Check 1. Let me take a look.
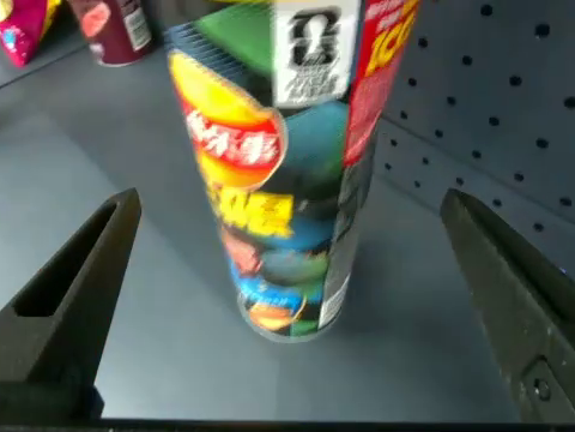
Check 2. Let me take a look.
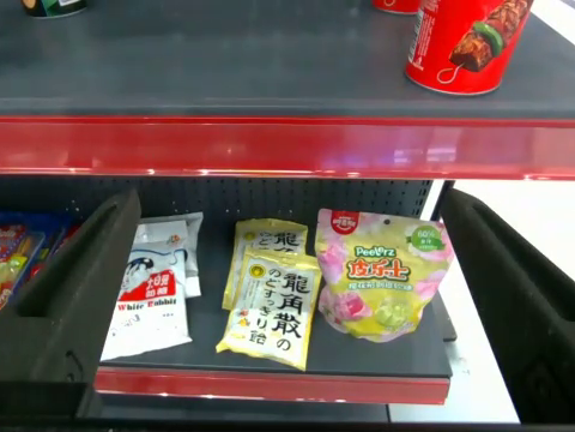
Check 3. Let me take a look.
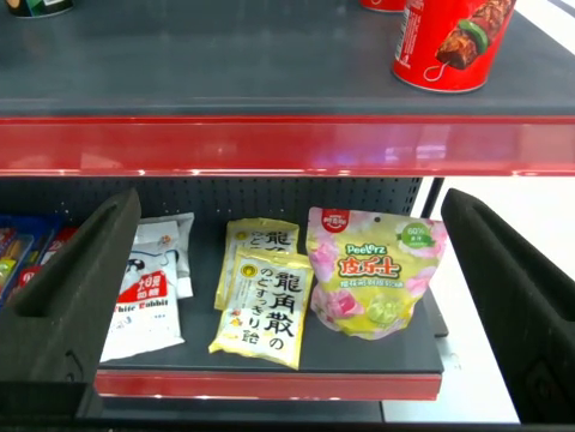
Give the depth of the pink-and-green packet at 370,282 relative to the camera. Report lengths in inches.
approx. 21.8in
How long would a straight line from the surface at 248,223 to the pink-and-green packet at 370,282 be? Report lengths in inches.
approx. 10.9in
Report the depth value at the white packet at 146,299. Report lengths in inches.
approx. 23.5in
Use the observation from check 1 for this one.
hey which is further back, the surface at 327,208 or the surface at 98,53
the surface at 98,53
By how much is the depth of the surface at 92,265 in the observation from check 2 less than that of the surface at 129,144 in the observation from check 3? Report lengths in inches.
6.3in
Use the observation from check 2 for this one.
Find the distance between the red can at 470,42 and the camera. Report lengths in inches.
approx. 10.0in
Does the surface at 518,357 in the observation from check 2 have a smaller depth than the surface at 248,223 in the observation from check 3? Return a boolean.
true
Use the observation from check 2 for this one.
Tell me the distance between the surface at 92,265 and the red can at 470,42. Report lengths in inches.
approx. 10.1in
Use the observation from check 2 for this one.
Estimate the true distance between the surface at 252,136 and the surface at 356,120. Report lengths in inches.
approx. 2.7in
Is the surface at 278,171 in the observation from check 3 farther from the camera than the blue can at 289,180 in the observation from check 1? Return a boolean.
true
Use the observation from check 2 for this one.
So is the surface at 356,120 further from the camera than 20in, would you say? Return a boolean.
false
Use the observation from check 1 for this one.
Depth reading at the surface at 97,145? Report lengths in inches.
approx. 13.2in
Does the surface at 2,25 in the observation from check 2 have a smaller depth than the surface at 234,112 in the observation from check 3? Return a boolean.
false
